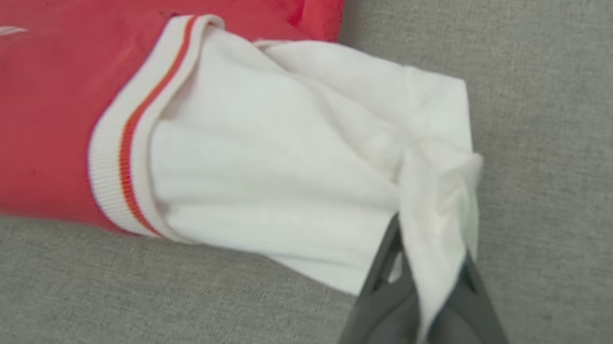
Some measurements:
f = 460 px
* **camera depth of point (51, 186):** 159mm.
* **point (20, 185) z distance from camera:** 166mm.
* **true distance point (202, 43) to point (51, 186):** 65mm.
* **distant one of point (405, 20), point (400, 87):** Point (405, 20).
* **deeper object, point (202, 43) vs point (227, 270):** Point (227, 270).
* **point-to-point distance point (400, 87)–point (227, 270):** 95mm.
